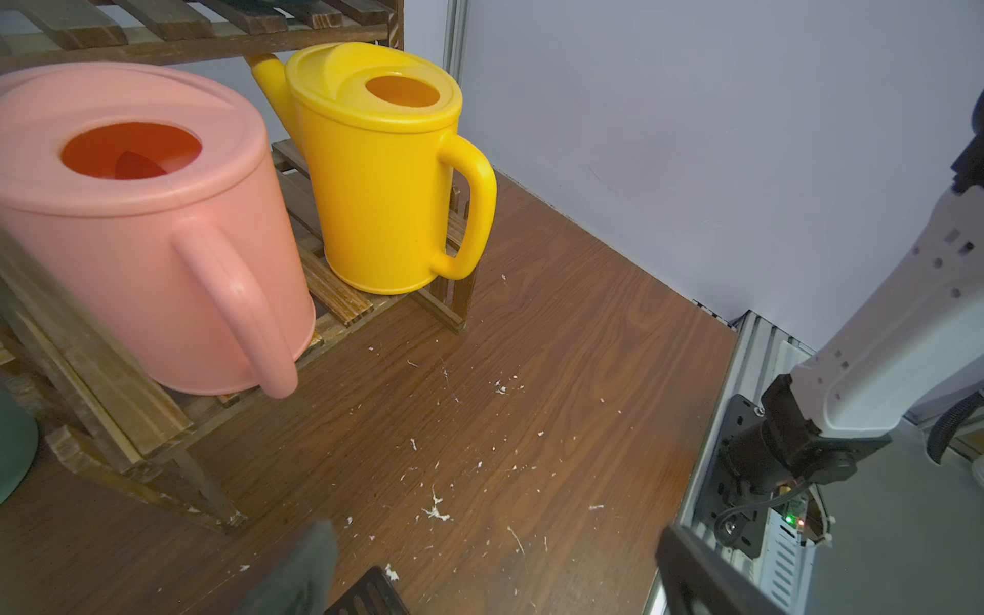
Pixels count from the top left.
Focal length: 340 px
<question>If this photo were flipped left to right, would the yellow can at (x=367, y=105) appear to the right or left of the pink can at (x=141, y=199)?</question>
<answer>Left.</answer>
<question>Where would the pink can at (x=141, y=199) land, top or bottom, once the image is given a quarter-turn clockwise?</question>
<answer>Top.</answer>
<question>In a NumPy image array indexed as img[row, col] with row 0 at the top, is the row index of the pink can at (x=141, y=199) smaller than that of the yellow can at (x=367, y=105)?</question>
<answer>No.</answer>
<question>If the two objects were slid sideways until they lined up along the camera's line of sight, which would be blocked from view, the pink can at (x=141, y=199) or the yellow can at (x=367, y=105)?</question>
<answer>The yellow can.</answer>
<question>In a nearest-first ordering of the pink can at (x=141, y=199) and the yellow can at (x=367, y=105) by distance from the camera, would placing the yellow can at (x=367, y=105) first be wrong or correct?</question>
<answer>Wrong.</answer>
